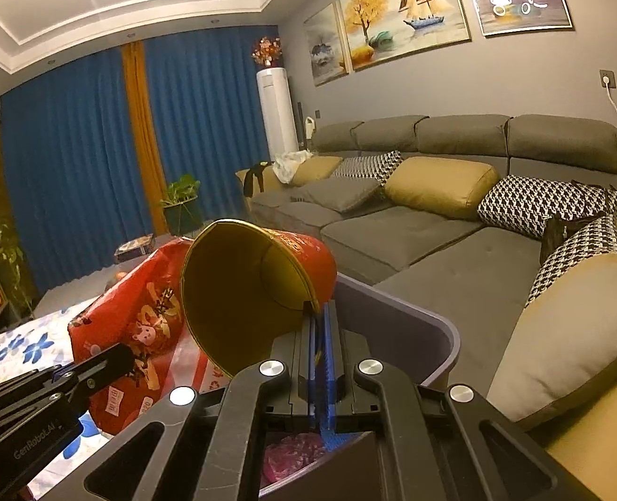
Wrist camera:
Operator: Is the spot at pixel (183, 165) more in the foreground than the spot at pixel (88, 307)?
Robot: no
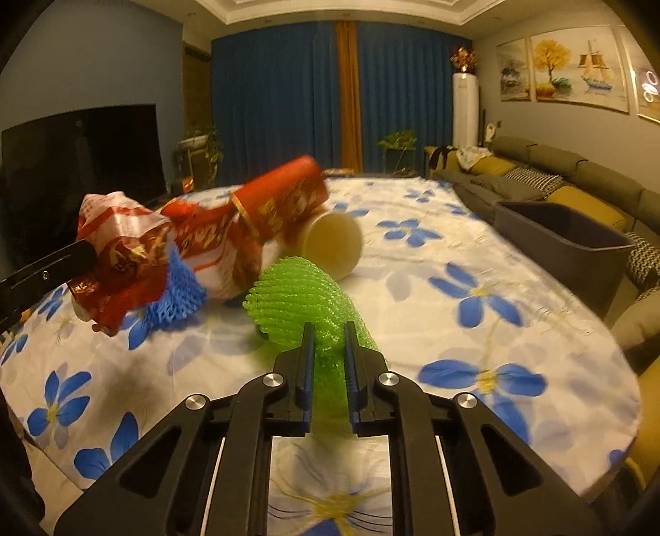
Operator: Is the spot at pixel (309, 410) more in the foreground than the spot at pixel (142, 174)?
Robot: yes
